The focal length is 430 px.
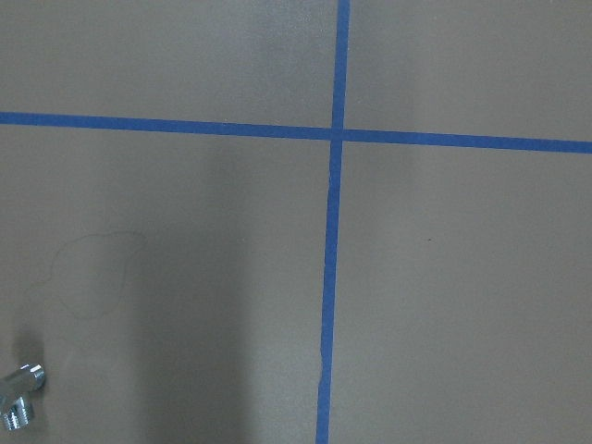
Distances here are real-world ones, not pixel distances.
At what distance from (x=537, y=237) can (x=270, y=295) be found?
231 millimetres

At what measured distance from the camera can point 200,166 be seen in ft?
1.164

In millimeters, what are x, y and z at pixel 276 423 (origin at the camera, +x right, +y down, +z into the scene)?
(-17, 168, 354)

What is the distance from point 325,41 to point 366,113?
0.070 m

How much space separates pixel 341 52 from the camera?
0.357 metres

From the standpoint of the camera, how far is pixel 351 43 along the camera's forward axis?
0.358m

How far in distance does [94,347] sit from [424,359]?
0.898 ft

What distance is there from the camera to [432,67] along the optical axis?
1.178ft

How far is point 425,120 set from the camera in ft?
1.177

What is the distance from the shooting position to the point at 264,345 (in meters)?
0.355

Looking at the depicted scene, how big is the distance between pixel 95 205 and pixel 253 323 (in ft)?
0.535

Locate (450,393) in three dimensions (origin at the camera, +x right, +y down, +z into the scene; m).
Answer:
(0.130, 0.145, 0.357)

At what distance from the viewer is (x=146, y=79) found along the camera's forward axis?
35.4 cm

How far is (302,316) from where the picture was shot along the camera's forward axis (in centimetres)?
35.5

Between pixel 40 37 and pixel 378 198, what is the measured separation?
312 mm

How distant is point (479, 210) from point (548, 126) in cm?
9.3

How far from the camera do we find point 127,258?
1.158 ft

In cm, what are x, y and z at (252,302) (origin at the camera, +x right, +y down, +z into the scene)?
(-3.7, 6.8, 35.5)
